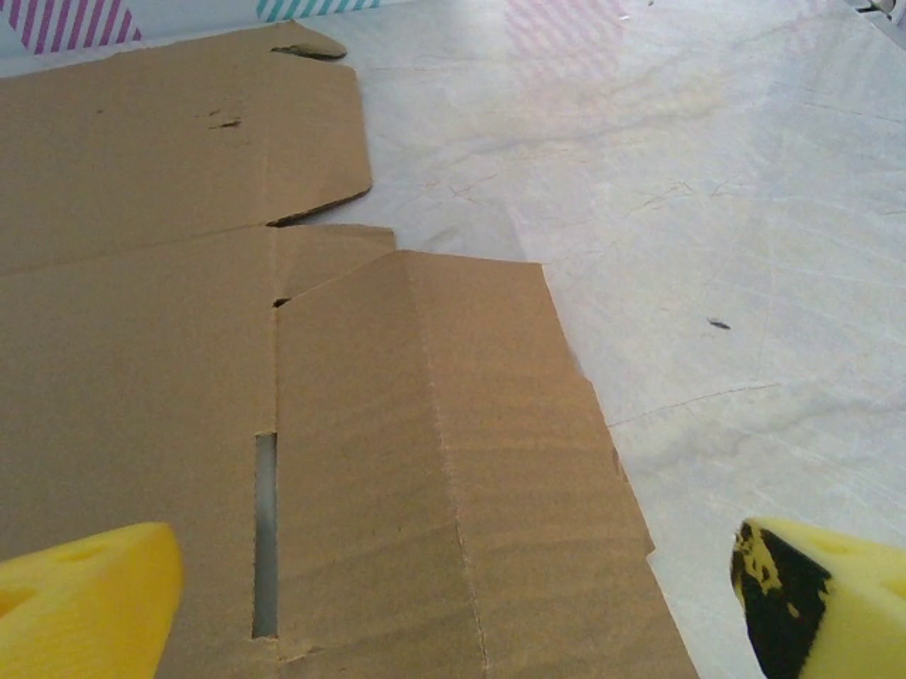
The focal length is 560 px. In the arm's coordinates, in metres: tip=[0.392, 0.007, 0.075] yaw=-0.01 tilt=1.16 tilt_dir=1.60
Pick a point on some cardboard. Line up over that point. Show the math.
Cardboard: pixel (463, 536)
Where the gripper would land: (473, 622)
Offset right in the image ~ -0.001 m
Offset up in the image ~ 0.019 m
Image right, in the arm's axes = (cos(yaw), sin(yaw)) = (cos(-0.01), sin(-0.01)) = (1.000, -0.010)
Image up, in the arm's axes = (-sin(yaw), cos(yaw)) = (0.010, 1.000)
Move = offset right * image right + offset up * image up = -0.001 * (1.000, -0.010) + 0.019 * (0.010, 1.000) = (-0.001, 0.019) m
Target = tip + move = (0.392, 0.007) + (-0.001, 0.019) = (0.391, 0.026) m
Distance to move = sqrt((-0.001)**2 + 0.019**2) = 0.019 m
Lined up before moving (within 0.02 m)? 0.019 < 0.02, so yes
